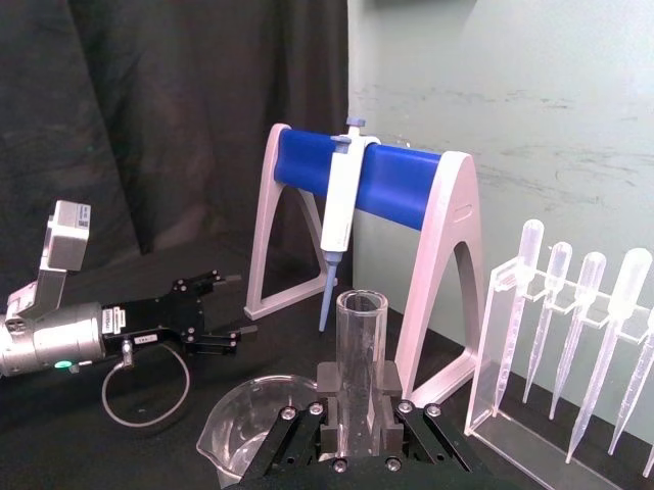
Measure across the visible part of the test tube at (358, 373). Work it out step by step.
True size ≈ 1.5 cm
Endpoints: (339, 373), (382, 373)
Size in pixels = 382 - 339 = 43 px
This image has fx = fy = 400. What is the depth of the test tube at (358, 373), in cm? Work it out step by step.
Distance = focal length * true size / size in pixels = 400 * 1.5 / 43 = 14.0 cm
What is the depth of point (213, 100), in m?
0.795
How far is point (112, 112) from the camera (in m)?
0.704
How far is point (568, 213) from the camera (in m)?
0.658
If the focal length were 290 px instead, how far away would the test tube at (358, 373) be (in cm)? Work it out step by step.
Distance = focal length * true size / size in pixels = 290 * 1.5 / 43 = 10.1 cm
